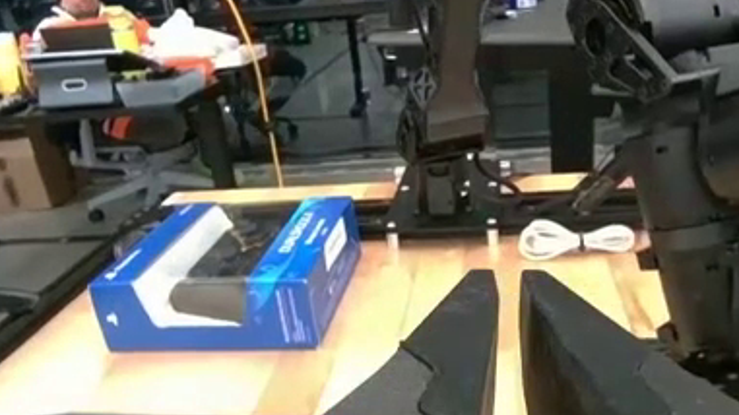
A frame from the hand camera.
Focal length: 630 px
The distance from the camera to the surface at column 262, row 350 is 53.5 centimetres.
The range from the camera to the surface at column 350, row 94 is 364.9 centimetres.
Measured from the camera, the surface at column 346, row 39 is 354.1 centimetres away.
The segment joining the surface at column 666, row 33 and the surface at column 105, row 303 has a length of 47.2 centimetres.
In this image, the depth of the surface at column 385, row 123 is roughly 359.0 centimetres.
